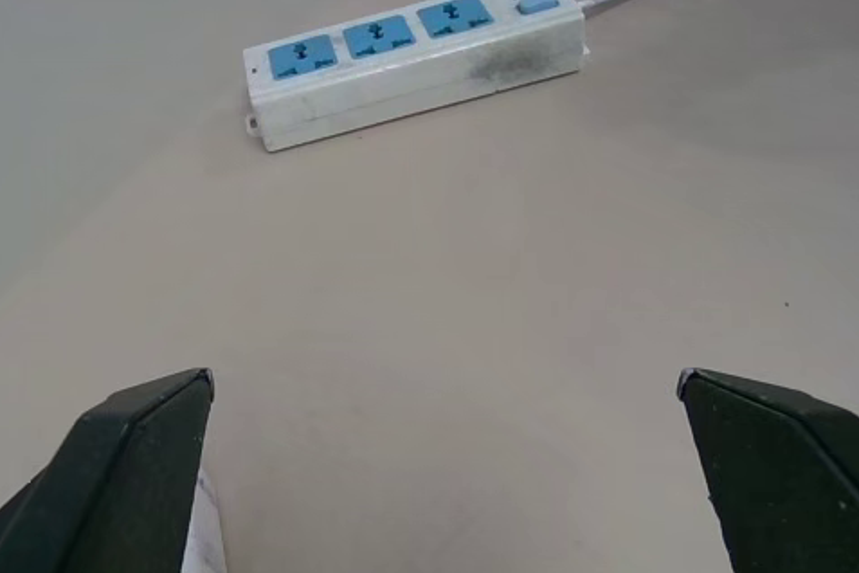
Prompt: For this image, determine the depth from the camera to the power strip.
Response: 13.6 inches, roughly.

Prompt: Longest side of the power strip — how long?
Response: 6.6 inches.

